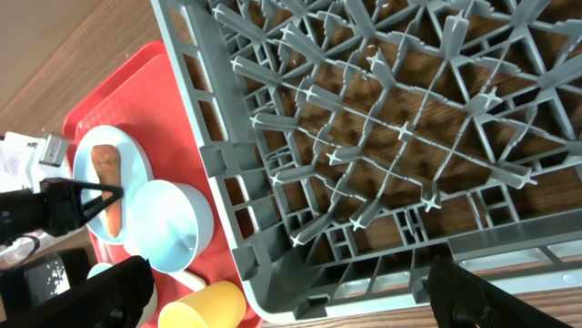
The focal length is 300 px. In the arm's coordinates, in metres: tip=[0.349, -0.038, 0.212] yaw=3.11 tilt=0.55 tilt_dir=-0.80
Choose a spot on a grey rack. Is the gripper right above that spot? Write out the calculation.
Grey rack: pixel (300, 290)
Spot straight below the gripper: (378, 187)
Gap right in the picture ≈ -0.060 m
Gap up in the picture ≈ -0.092 m
Picture right, in the arm's axes = (cos(yaw), sin(yaw)) = (cos(3.11), sin(3.11)) = (-1.000, 0.032)
Picture up, in the arm's axes = (-sin(yaw), cos(yaw)) = (-0.032, -1.000)
Move = gap right × picture right + gap up × picture up = -0.060 × (-1.000, 0.032) + (-0.092) × (-0.032, -1.000) = (0.063, 0.090) m
Goal = tip + move = (0.349, -0.038) + (0.063, 0.090) = (0.412, 0.052) m
Length of the move = √(0.063² + 0.090²) = 0.110 m
Lined up (within 0.02 m)? 0.110 ≥ 0.02, so no
